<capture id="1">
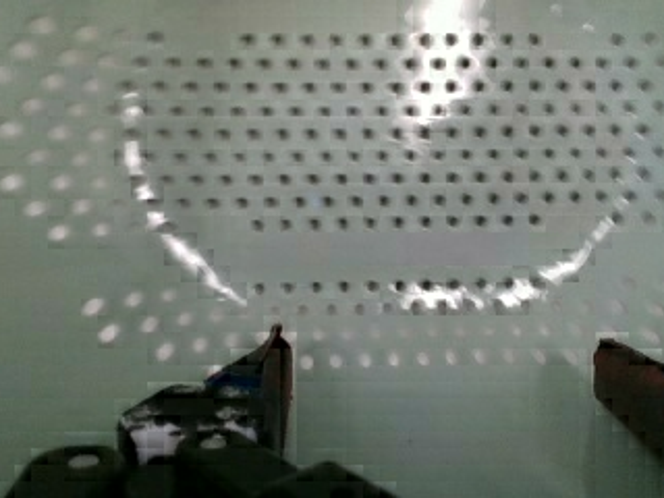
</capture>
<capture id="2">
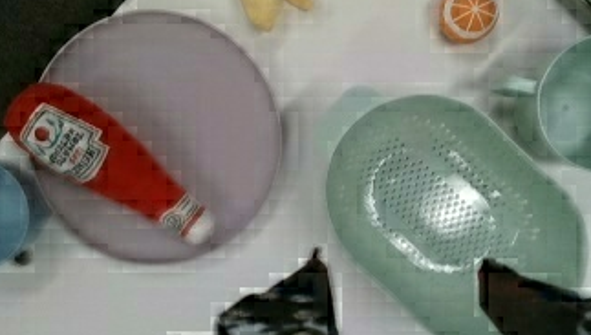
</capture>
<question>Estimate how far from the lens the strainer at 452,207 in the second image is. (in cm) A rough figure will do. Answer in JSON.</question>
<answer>{"answer_cm": 55}</answer>
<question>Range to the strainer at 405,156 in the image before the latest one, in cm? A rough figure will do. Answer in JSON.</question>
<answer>{"answer_cm": 19}</answer>
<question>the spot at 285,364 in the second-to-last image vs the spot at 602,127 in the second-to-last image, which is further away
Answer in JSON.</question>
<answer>{"answer": "spot at 602,127 in the second-to-last image"}</answer>
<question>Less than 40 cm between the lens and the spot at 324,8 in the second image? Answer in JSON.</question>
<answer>{"answer": false}</answer>
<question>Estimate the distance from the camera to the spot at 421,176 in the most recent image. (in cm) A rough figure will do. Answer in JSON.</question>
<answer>{"answer_cm": 55}</answer>
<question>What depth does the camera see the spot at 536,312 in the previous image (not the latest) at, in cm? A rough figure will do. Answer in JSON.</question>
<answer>{"answer_cm": 19}</answer>
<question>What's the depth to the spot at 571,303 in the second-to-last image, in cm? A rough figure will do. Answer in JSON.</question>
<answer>{"answer_cm": 19}</answer>
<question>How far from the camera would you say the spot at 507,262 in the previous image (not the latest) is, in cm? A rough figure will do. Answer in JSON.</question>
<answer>{"answer_cm": 19}</answer>
